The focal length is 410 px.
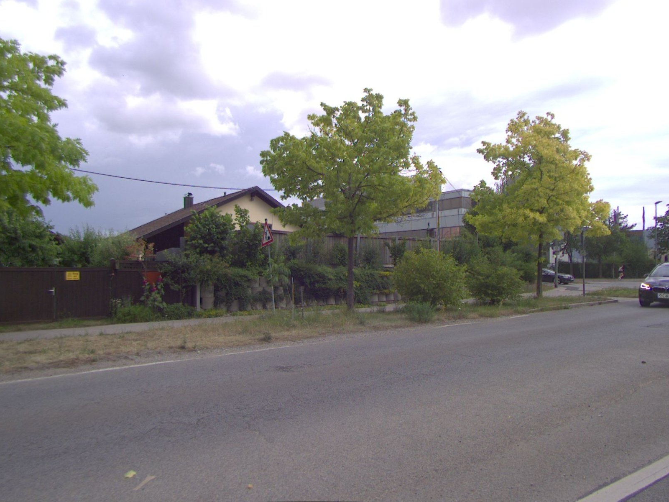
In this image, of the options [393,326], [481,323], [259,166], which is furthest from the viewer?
[259,166]

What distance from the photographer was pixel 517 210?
15574 mm

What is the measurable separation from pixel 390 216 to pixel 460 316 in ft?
10.8

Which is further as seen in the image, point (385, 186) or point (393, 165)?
point (385, 186)

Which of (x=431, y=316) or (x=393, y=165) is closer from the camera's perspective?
(x=393, y=165)

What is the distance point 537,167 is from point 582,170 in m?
1.61

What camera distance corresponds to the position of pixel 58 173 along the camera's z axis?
26.0 ft

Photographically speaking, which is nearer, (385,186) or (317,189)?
(385,186)

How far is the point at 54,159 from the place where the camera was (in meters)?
6.75

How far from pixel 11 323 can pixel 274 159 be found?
8763mm

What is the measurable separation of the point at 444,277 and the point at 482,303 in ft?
7.28

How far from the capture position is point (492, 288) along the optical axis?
47.7 ft

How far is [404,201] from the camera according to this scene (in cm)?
1170

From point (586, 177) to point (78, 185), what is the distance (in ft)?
52.0

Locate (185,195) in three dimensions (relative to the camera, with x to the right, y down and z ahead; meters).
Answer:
(-15.53, -5.50, 42.35)

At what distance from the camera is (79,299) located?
12355mm

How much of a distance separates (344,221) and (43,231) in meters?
17.8

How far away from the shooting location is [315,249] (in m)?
18.5

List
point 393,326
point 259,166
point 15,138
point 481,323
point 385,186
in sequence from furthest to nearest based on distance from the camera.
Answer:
point 259,166 → point 385,186 → point 481,323 → point 393,326 → point 15,138

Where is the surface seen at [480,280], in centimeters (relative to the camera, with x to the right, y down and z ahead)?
(511, 101, 1469)

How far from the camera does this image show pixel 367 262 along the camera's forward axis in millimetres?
20678

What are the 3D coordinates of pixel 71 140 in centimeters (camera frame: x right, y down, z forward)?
(-481, -193, 733)

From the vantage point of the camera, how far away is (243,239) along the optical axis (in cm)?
1642
